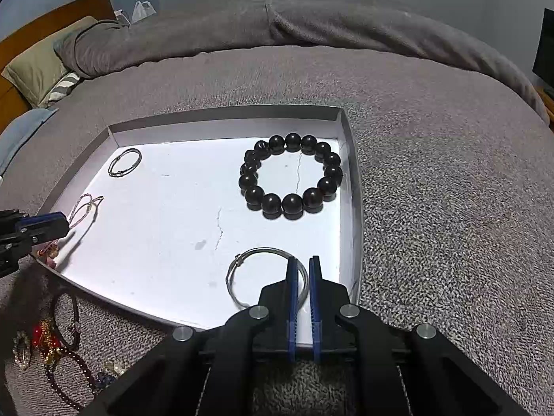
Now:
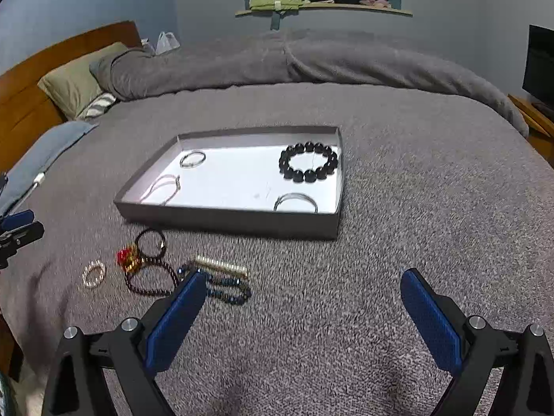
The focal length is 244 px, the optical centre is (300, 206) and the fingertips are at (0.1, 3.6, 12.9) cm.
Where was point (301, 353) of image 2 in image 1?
out of view
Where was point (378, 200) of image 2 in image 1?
[415, 258]
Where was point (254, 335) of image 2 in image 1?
out of view
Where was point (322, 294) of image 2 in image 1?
out of view
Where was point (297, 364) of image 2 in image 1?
out of view
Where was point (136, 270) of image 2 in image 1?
[56, 360]
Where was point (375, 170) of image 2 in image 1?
[405, 191]
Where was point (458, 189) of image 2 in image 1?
[520, 228]
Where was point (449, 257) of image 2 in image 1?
[513, 367]
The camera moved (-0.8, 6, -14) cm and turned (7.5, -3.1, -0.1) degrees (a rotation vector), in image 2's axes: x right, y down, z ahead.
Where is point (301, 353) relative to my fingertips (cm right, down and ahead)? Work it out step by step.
In image 1: out of view, so can't triangulate
Depth ≈ 15.8 cm
Right of the camera ≈ 0.0 cm
Down from the camera ≈ 11.0 cm
Offset = (right, down, depth) − fingertips = (0.0, 11.0, 15.8) − (0.1, 3.6, 12.9) = (-0.1, 7.4, 2.9) cm
If I closed now, would that point be between the fingertips? no
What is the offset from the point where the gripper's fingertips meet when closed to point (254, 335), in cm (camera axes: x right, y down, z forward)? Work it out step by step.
In image 1: out of view, so can't triangulate
Depth ≈ 16.8 cm
Right of the camera ≈ -3.6 cm
Down from the camera ≈ 10.1 cm
Offset = (right, down, depth) − fingertips = (-3.6, 10.1, 16.8) − (0.1, 3.6, 12.9) = (-3.7, 6.5, 3.9) cm
If I closed now, would that point be between the fingertips? no
